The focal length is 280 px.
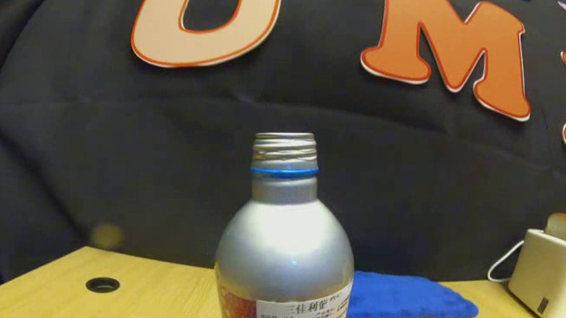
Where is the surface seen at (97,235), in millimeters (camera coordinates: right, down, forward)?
(-318, 132, 376)

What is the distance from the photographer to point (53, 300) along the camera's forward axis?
0.204 m

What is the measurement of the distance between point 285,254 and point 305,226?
0.54 inches

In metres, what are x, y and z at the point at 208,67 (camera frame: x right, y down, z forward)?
(-0.102, -0.150, 0.361)

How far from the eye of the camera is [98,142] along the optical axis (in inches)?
14.43

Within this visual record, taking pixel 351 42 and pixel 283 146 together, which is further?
pixel 351 42

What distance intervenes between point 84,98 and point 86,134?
0.237 feet

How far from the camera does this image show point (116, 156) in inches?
14.47

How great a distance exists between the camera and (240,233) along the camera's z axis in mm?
98

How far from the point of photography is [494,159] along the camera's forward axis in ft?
1.236

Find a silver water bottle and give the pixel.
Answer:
[284, 276]

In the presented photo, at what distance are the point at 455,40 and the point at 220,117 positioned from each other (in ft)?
1.313

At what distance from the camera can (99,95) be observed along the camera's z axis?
365 millimetres

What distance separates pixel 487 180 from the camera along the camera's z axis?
0.379 meters

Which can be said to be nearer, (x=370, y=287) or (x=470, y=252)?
(x=370, y=287)

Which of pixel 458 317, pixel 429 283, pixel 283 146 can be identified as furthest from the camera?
pixel 429 283

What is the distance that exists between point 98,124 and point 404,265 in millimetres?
554

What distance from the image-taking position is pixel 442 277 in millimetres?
393
